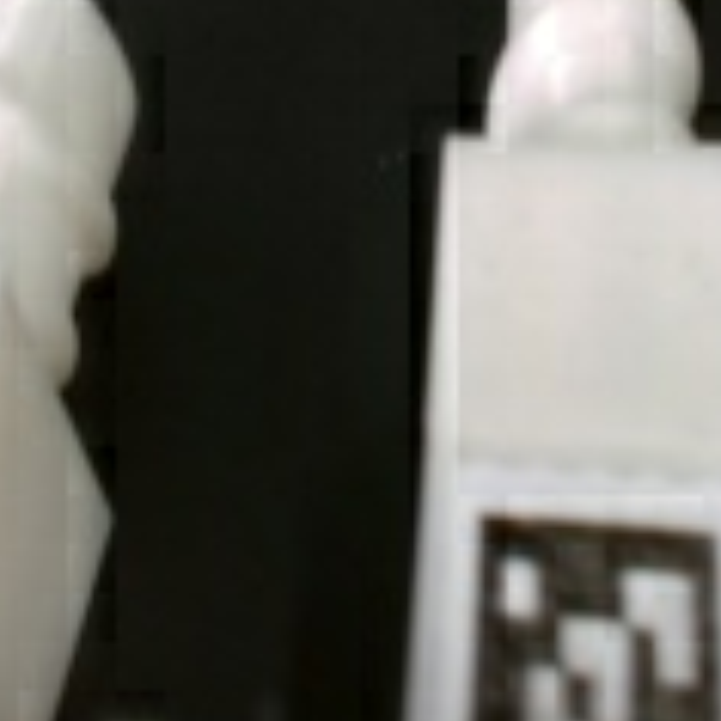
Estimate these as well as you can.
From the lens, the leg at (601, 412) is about 0.072 m away.
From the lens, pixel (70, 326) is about 0.110 m away.
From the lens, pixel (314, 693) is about 0.106 m away.
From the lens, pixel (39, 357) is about 0.098 m away.
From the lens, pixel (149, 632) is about 0.111 m away.
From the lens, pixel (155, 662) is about 0.110 m away.
